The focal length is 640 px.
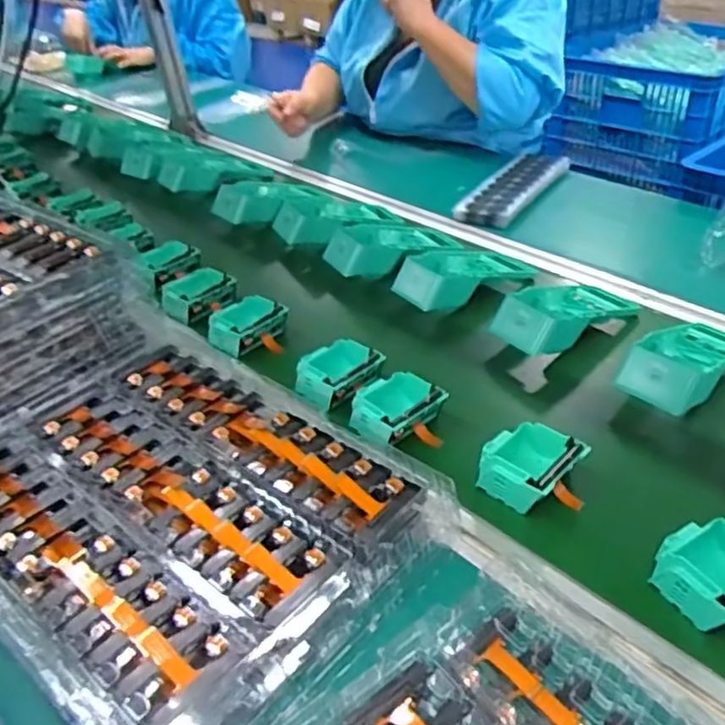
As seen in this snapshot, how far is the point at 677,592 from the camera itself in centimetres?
43.1

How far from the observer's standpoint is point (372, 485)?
493mm

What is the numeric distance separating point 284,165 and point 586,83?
103.0 cm

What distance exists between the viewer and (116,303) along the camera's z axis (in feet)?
2.248

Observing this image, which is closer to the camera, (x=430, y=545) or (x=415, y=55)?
(x=430, y=545)

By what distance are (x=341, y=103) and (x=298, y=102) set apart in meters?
0.219

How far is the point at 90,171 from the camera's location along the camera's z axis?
144.8 cm

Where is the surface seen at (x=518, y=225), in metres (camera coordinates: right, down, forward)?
(0.255, -0.216, 1.031)

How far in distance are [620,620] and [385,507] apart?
19.8cm

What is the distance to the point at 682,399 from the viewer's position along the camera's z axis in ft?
1.934

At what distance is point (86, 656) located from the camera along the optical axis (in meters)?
0.413

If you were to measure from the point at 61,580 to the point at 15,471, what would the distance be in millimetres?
133

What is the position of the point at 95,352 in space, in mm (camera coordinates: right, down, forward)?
(-256, -5, 677)

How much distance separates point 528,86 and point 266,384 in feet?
2.797

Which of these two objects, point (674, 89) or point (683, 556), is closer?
point (683, 556)

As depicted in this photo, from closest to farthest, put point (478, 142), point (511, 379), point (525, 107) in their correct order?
1. point (511, 379)
2. point (525, 107)
3. point (478, 142)

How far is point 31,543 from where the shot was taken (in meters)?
0.492

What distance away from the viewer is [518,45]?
1.188 meters

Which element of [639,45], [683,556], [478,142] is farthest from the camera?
[639,45]

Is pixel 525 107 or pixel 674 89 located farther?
pixel 674 89

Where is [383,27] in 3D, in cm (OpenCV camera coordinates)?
(5.6, -68.1, 140.7)

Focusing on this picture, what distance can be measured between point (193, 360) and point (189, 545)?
23.1 centimetres

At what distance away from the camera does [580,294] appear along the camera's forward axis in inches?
30.90
